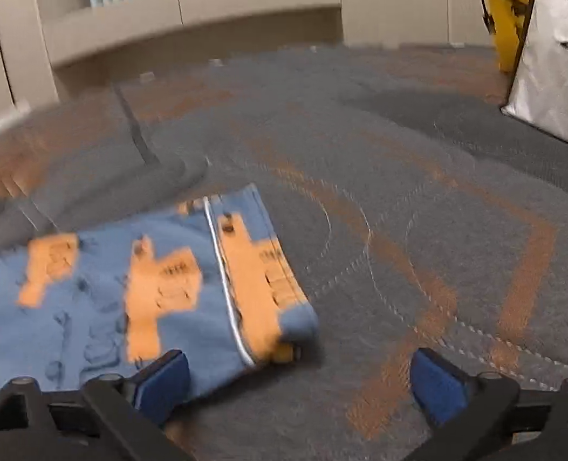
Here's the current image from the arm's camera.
Q1. By how much does the camera's distance to the spot at pixel <136, 105> exceed its distance to the spot at pixel <414, 412>? [centimeters] Answer in a sentence.
A1. It's 60.8 centimeters farther away.

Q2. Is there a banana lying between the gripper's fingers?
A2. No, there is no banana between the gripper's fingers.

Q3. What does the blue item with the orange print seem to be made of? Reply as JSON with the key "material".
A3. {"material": "fabric"}

Q4. Is the spot at pixel <375, 385> nearer to the camera than the spot at pixel <197, 187>, or the other way round? Answer in a sentence.
A4. The spot at pixel <375, 385> is the nearer one.

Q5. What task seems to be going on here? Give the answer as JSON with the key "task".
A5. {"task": "handling or folding a blue and orange printed item"}

Q6. Pick the nearer of the spot at pixel <128, 139> and the spot at <80, 296>. Answer in a sentence.
A6. The spot at <80, 296> is nearer.

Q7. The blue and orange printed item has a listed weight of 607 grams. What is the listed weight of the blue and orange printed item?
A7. Its listed weight is 607 grams.

Q8. Guess how far the spot at <506, 5> is from the lens. [centimeters] Tell me briefly.
A8. 50.1 centimeters or so.

